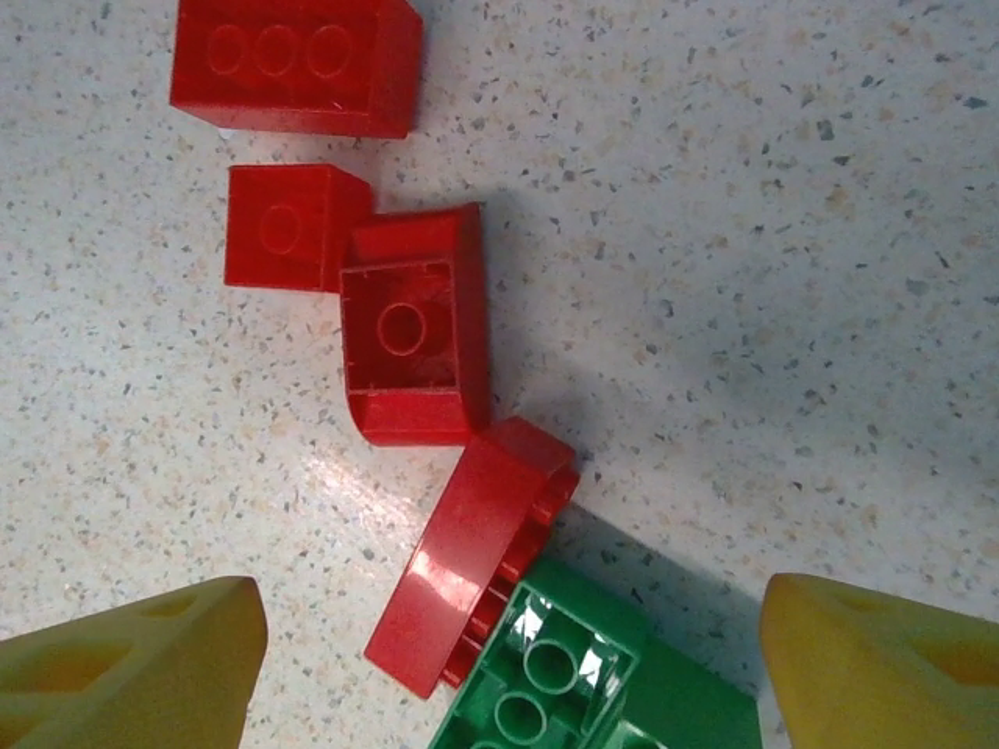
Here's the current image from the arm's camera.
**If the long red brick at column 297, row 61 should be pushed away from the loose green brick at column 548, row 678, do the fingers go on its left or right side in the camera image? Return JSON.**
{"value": "right"}

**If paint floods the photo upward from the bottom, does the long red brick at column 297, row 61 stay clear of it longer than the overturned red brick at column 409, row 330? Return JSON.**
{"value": "yes"}

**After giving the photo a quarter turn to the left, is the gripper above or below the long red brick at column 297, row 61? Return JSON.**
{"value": "above"}

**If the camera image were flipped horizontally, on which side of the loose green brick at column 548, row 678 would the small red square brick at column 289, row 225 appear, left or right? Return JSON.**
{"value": "right"}

